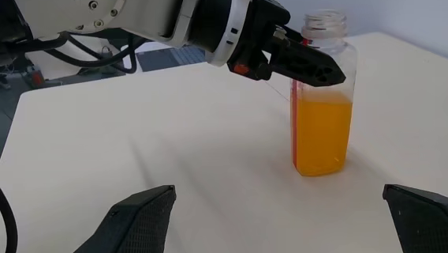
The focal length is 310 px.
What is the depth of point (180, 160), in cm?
37.4
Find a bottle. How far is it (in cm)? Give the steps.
Position in the image: (321, 110)
Endpoints: (292, 90), (352, 96)
Size in pixels = √((352 - 292)² + (96 - 90)²) = 60 px
True size ≈ 5.8 cm
Distance = focal length × true size / size in pixels = 310 × 5.8 / 60 = 30.0 cm
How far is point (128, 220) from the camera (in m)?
0.07
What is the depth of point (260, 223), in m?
0.29
